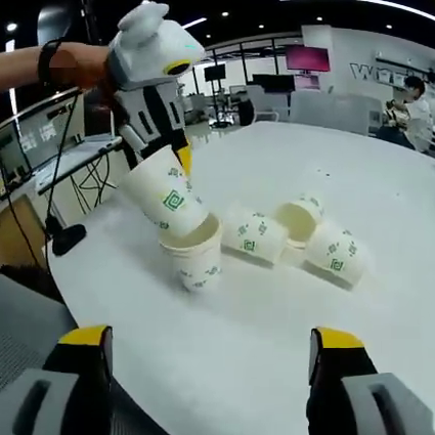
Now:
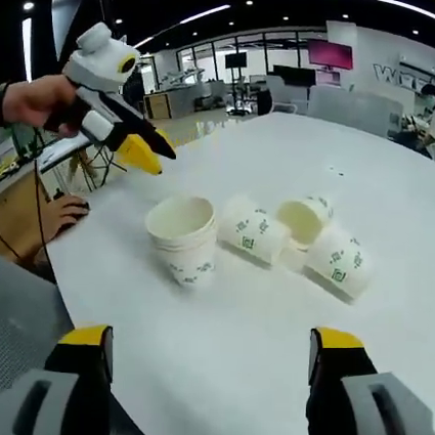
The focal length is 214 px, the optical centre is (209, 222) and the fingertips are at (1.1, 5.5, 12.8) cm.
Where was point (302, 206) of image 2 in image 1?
[296, 207]
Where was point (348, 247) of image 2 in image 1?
[342, 238]
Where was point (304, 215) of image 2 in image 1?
[299, 215]
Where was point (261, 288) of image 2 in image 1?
[264, 285]
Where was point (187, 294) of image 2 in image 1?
[195, 298]
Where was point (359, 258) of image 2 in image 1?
[354, 247]
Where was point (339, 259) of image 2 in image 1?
[335, 251]
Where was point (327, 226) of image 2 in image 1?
[320, 223]
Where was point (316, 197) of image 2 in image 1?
[308, 197]
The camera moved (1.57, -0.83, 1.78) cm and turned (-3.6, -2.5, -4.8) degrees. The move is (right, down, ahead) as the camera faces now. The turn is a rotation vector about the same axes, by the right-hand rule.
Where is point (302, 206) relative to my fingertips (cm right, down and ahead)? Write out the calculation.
In image 1: (296, 207)
Lens distortion: small
With the camera's turn undone = (296, 207) rotated by (3.6, 2.5, 4.8) degrees = (309, 201)
Parallax in x = 309 - 302 = 7 px, too small to triangulate
Depth ≈ 26.3 cm
Right of the camera ≈ 12.2 cm
Down from the camera ≈ -2.2 cm
Offset = (right, down, depth) - fingertips = (12.2, -2.2, 26.3) - (1.1, 5.5, 12.8) = (11.1, -7.7, 13.5) cm
Would the fingertips close on that exact spot? no
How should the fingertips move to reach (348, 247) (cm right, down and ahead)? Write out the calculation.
In image 1: (342, 238)
Lens distortion: large, but it mostly cancels out here
With the camera's turn undone = (342, 238) rotated by (3.6, 2.5, 4.8) degrees = (353, 237)
Parallax in y = 237 - 247 = -10 px
Pixels from centre = 237 - 222 = 15 px
Depth = (focal length × move down - pixels from centre × move ahead) / parallax = (214 × (-0.83) - 15 × 1.78) / (-10) = (-177.62 - 26.7) / (-10) = -204.32 / (-10) = 20.4 cm
Right of the camera ≈ 15.6 cm
Down from the camera ≈ 2.7 cm
Offset = (right, down, depth) - fingertips = (15.6, 2.7, 20.4) - (1.1, 5.5, 12.8) = (14.5, -2.8, 7.6) cm
Would the fingertips close on that exact spot? no
